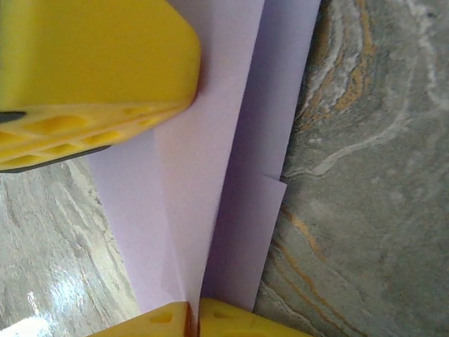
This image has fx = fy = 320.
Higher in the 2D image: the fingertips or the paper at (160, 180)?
the paper at (160, 180)
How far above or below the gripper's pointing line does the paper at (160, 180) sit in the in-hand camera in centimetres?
3.3 up
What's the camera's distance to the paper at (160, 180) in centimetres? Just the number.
10.1
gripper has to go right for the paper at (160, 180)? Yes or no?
no
